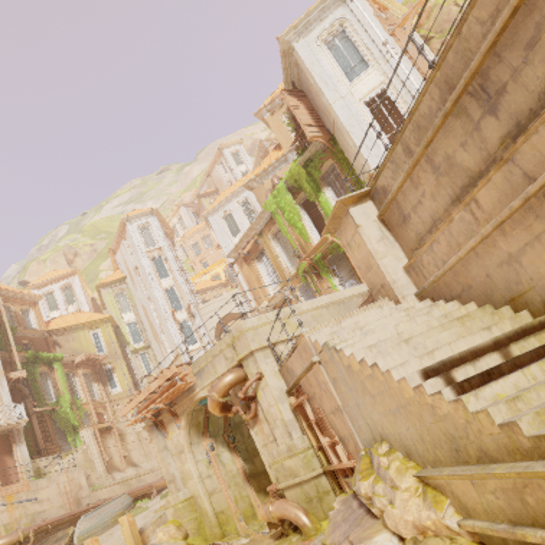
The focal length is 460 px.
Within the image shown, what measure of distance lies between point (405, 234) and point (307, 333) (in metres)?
3.15

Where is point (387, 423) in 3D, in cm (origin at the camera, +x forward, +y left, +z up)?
(835, -200, -273)

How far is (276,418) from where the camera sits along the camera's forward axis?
535 inches

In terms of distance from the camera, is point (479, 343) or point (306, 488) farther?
point (306, 488)

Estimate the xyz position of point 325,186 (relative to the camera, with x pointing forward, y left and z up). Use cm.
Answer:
(2596, -259, 443)

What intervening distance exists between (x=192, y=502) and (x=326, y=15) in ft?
72.6

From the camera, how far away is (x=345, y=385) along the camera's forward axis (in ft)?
31.5

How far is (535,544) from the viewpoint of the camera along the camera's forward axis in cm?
536

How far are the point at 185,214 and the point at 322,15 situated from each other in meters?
55.8

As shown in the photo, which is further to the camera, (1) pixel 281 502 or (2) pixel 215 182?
(2) pixel 215 182

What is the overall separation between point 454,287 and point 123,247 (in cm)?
4516

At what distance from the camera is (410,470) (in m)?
7.67

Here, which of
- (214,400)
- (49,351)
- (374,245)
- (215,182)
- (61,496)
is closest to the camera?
(374,245)

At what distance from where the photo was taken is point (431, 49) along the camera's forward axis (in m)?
26.7

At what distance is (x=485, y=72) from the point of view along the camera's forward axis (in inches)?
313

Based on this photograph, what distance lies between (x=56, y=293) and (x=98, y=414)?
21002mm

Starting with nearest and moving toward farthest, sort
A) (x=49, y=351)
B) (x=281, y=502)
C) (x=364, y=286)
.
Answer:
(x=281, y=502) < (x=364, y=286) < (x=49, y=351)

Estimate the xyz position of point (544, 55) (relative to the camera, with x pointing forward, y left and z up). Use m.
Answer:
(7.05, -3.52, 2.81)

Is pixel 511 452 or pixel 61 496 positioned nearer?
pixel 511 452

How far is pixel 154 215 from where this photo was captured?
162ft

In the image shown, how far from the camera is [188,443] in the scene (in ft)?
55.8

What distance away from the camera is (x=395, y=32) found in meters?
21.9

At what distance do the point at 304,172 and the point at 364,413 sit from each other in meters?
18.7
